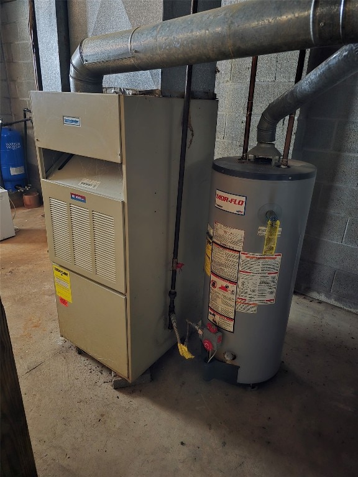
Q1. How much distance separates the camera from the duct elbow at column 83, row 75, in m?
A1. 1.937 m.

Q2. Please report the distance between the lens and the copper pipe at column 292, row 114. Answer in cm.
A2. 186.9 cm.

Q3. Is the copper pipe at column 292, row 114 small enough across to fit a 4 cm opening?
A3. Yep.

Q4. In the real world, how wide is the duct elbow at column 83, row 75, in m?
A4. 0.157 m.

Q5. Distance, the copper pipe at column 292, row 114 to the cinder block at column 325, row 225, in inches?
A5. 43.4 in.

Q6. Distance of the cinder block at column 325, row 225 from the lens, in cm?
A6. 275.0 cm.

